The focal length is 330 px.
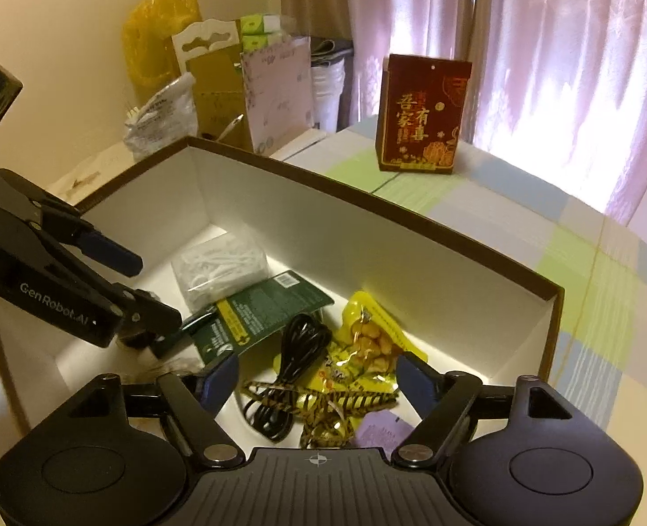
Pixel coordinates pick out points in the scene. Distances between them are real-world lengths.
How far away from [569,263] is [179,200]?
0.455 m

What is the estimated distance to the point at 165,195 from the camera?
0.998 feet

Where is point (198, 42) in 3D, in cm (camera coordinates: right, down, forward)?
(-49.6, -89.9, 105.7)

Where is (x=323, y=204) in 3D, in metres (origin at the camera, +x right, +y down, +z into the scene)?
(0.000, -0.043, 0.238)

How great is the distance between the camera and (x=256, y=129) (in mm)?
1045

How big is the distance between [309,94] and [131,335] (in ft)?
4.117

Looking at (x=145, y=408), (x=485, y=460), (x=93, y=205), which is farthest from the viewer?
(x=93, y=205)

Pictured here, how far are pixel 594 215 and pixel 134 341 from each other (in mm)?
624

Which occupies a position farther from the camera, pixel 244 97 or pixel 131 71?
pixel 131 71

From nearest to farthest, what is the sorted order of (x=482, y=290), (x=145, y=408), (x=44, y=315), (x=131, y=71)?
1. (x=145, y=408)
2. (x=44, y=315)
3. (x=482, y=290)
4. (x=131, y=71)

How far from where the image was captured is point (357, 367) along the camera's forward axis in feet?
0.769

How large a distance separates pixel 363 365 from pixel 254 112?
995 mm

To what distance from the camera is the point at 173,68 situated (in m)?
1.059

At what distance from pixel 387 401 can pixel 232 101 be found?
1026 mm

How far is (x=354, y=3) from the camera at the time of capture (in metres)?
1.179

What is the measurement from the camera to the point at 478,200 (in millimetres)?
401

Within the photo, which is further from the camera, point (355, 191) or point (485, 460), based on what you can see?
point (355, 191)

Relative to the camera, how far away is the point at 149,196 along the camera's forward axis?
28.9cm

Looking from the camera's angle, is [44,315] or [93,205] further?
[93,205]

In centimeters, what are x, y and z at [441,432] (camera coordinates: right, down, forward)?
(2.6, 3.7, 6.3)

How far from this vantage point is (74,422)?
0.053m

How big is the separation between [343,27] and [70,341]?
1684mm

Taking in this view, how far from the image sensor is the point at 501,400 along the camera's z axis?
0.078 metres
